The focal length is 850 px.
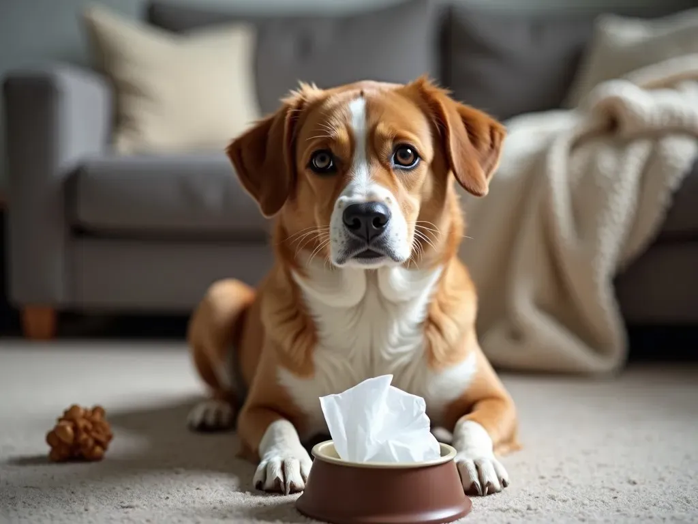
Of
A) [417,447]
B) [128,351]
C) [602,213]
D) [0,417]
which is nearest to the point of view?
[417,447]

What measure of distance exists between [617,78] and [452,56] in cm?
85

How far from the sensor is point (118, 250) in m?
3.19

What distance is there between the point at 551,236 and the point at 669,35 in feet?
4.67

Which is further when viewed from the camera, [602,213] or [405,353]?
[602,213]

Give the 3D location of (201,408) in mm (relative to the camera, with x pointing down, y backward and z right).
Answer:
(340, -1969, -343)

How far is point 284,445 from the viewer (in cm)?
148

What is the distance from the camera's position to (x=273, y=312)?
1.74 meters

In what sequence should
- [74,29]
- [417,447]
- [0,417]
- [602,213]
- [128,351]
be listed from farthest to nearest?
[74,29], [128,351], [602,213], [0,417], [417,447]

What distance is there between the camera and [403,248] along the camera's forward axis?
1547 millimetres

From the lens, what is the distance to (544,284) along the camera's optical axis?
2705mm

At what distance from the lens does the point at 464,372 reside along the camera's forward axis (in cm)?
167

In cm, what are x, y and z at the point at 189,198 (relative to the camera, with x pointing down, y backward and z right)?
(-23, -310, -58)

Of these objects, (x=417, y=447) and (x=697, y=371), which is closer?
(x=417, y=447)

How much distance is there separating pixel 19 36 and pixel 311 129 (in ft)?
11.7

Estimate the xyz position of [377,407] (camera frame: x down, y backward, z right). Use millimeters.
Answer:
(222, -1292, 43)

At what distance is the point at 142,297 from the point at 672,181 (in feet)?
6.26

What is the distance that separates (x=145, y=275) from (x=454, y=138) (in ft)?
5.99

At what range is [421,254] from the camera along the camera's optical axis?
5.46 ft

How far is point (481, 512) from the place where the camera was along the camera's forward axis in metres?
1.29

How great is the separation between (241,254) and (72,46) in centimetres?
211

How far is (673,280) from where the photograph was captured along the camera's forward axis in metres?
2.73

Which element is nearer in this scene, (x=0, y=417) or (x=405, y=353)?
(x=405, y=353)
